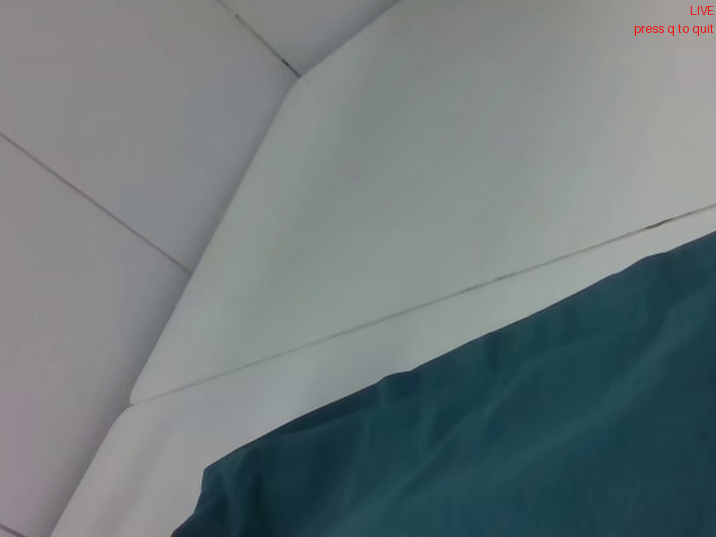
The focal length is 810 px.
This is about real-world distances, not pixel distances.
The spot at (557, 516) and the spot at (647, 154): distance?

Estimated: 236 millimetres.

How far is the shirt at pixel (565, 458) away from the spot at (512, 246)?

Around 186 millimetres, point to point.

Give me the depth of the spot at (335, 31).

Roughly 1183 millimetres from the viewpoint.

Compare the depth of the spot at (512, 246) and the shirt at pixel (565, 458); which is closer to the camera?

The shirt at pixel (565, 458) is the nearer one.

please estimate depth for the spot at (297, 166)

Looks like 1021 millimetres.

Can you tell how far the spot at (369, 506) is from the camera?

Around 490 millimetres.

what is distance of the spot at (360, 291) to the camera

About 677 millimetres from the camera.

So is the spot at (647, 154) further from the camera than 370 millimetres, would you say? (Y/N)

Y

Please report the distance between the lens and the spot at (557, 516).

About 380 millimetres from the camera.

